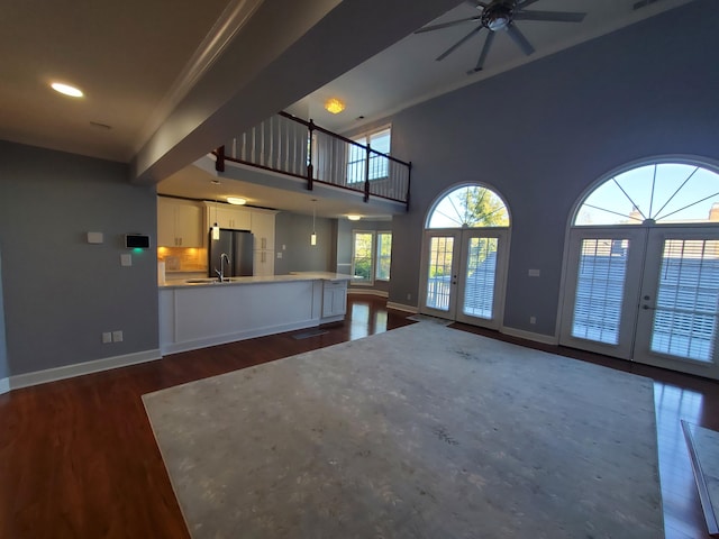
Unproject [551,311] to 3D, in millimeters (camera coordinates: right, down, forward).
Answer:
(3226, 709, 4914)

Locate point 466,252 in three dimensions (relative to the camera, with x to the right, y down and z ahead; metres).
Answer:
(2.19, -0.36, 5.96)

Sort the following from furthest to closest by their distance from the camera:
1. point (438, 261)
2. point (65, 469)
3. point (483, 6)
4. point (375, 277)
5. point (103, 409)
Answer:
point (375, 277)
point (438, 261)
point (483, 6)
point (103, 409)
point (65, 469)

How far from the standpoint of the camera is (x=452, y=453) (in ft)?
7.13

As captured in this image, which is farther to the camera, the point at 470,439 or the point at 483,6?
the point at 483,6

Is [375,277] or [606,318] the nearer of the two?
[606,318]

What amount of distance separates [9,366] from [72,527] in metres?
2.37

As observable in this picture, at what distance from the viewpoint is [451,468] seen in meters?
2.01

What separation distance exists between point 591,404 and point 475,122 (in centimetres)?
512

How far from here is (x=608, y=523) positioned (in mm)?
1652

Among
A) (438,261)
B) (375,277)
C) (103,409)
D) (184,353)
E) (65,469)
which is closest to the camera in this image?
(65,469)

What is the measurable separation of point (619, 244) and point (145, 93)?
5.80 metres

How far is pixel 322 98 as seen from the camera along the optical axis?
6.75 metres

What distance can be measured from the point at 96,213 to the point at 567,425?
515 cm

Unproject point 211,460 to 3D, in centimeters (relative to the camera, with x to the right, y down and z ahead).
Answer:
(-101, 131, 200)

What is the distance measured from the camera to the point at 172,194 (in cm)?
545

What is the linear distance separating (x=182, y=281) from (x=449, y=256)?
16.3ft

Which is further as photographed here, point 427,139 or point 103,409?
point 427,139

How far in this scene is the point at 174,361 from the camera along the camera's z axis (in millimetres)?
3646

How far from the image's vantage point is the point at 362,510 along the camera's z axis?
167 cm

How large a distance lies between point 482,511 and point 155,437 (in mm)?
2334

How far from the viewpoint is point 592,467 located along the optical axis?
2094 mm

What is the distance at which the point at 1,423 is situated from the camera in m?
2.32
